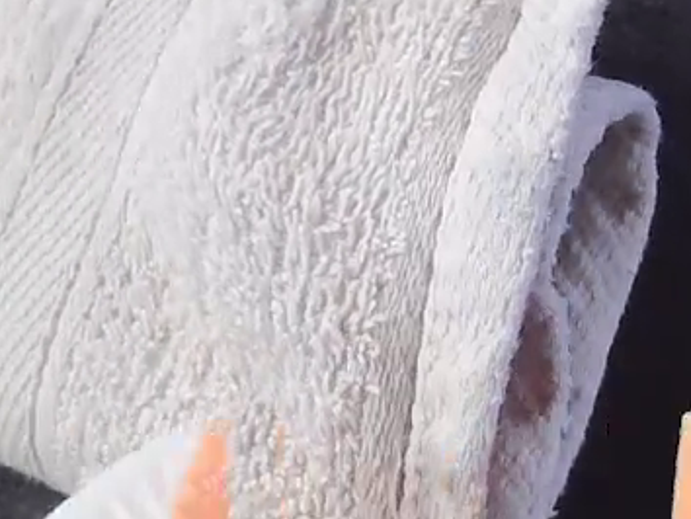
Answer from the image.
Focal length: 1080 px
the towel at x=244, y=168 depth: 12.6 centimetres
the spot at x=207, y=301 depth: 13.0 centimetres
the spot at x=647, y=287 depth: 14.6 centimetres
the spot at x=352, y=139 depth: 12.3 centimetres
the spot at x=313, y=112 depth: 12.5 centimetres
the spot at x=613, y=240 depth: 13.8 centimetres
